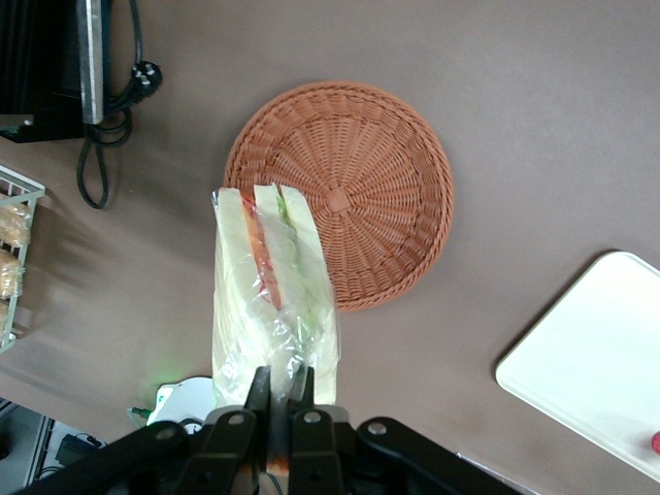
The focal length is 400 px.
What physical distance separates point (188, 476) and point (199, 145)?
1.763 feet

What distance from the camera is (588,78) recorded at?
475 mm

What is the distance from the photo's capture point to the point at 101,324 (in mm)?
684

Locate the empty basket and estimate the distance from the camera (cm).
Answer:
(351, 187), 53.6 cm

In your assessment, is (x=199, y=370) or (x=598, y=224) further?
(x=199, y=370)

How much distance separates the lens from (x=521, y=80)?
1.589 feet

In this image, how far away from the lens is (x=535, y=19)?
46.1cm

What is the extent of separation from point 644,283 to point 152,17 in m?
0.745

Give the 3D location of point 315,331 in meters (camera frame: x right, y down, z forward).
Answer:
(-0.008, 0.034, 0.172)

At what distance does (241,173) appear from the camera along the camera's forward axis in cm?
51.7

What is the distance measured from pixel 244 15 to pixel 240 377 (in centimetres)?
48.7

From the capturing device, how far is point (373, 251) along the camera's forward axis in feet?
1.847

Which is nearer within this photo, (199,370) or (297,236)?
(297,236)

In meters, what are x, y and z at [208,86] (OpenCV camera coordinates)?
(-0.165, -0.222, 0.530)

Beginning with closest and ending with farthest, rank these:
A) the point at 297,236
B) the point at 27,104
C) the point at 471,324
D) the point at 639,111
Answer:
the point at 297,236, the point at 27,104, the point at 639,111, the point at 471,324

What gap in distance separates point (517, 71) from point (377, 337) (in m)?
0.412

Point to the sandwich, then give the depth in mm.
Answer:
(271,300), 167 mm

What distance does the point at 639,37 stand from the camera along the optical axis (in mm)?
456

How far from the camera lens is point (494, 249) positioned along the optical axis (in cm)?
55.9
